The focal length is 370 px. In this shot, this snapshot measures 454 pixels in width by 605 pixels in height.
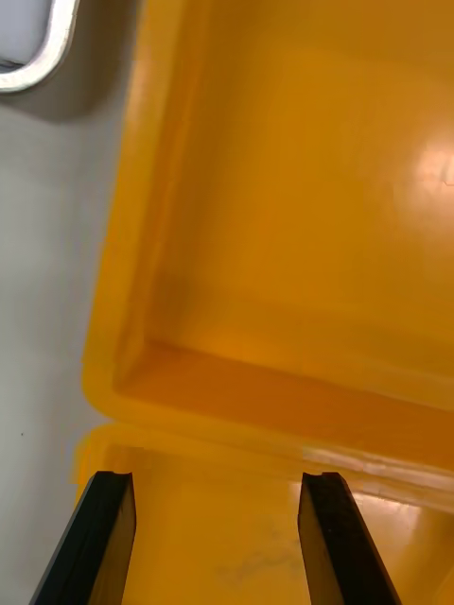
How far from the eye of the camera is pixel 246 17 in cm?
19.7

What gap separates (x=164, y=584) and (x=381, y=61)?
431 millimetres

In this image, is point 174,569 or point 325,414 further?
point 174,569

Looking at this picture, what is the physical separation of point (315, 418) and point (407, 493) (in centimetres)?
6.6

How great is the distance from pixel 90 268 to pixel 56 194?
0.050m

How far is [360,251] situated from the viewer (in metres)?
0.235

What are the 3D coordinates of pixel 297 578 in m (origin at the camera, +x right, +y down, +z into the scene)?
(0.069, 0.244, 0.326)

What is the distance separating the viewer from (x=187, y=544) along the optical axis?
1.037ft

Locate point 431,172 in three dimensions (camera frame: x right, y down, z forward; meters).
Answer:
(0.126, -0.077, 0.220)

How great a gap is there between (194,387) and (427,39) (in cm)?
23.1

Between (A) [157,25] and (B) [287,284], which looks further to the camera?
(B) [287,284]

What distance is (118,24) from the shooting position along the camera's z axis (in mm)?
200

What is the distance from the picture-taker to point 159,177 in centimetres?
20.0

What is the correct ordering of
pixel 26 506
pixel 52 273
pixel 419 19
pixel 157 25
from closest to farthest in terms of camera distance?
pixel 157 25 < pixel 419 19 < pixel 52 273 < pixel 26 506

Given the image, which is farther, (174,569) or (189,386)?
(174,569)

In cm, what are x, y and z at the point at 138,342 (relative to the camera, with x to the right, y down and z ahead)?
(-5.2, 2.6, 24.1)

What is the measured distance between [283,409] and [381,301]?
0.097 meters

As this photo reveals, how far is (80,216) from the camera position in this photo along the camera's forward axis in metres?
0.234

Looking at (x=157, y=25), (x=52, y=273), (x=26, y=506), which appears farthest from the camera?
(x=26, y=506)

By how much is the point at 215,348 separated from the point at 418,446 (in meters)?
0.139

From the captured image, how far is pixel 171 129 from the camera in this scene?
0.676 ft

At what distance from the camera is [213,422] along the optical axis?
7.87 inches

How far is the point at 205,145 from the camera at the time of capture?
0.217m
